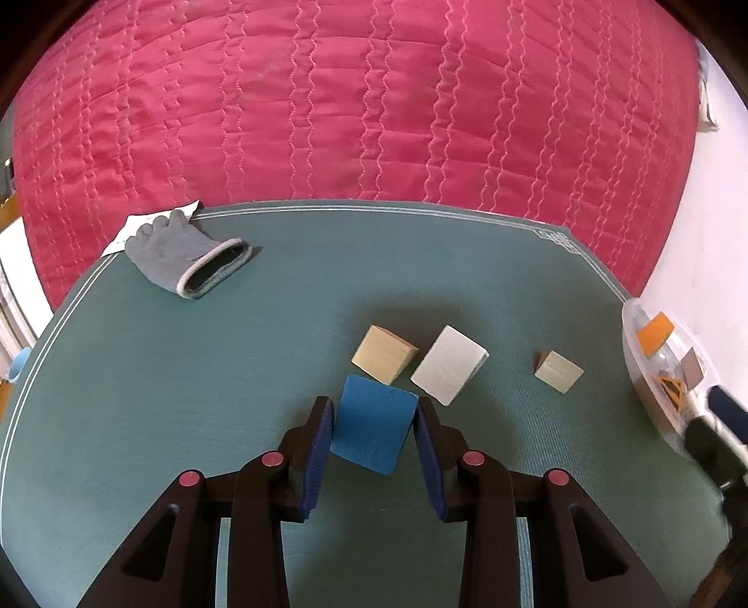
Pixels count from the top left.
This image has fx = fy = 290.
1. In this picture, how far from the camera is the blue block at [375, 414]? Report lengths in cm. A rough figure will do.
Approximately 11 centimetres.
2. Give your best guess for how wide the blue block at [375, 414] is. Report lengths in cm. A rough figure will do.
Approximately 3 centimetres.
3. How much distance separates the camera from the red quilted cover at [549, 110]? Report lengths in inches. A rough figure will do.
Approximately 12 inches.
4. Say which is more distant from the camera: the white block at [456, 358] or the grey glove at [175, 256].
The grey glove.
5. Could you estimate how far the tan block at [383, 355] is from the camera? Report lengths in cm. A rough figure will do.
Approximately 18 centimetres.
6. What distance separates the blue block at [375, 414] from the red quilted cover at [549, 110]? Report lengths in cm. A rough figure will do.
Approximately 52 centimetres.
